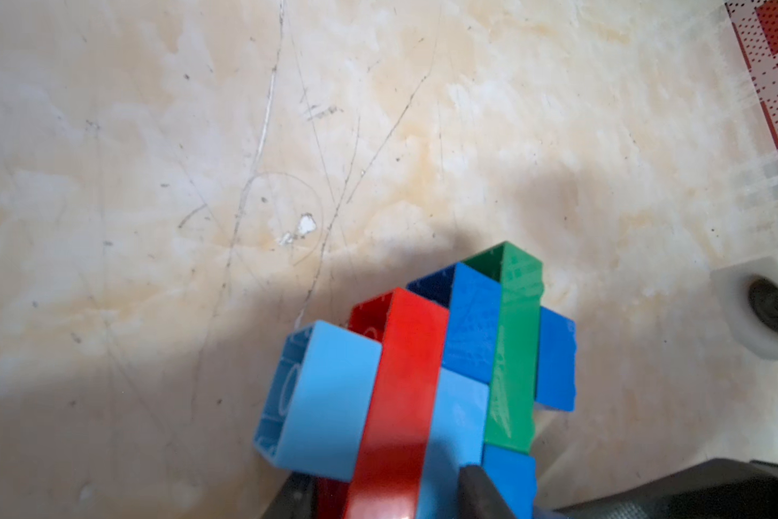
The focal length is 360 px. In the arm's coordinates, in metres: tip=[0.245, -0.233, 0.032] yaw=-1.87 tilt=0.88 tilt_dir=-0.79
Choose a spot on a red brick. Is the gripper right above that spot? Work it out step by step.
Red brick: at (399, 388)
Going straight down, the gripper lands at: (385, 486)
Offset right in the image ≈ -0.001 m
Offset up in the image ≈ 0.023 m
Image right, in the arm's axes = (cos(yaw), sin(yaw)) = (cos(-1.87), sin(-1.87)) = (-0.295, -0.956)
Image up, in the arm's axes = (-sin(yaw), cos(yaw)) = (0.956, -0.295)
Move = offset right × image right + offset up × image up = -0.001 × (-0.295, -0.956) + 0.023 × (0.956, -0.295) = (0.022, -0.006) m
Target = tip + move = (0.245, -0.233) + (0.022, -0.006) = (0.267, -0.239) m
Length of the move = √(0.022² + (-0.006)²) = 0.023 m
Lined up (within 0.02 m)? 0.023 ≥ 0.02, so no
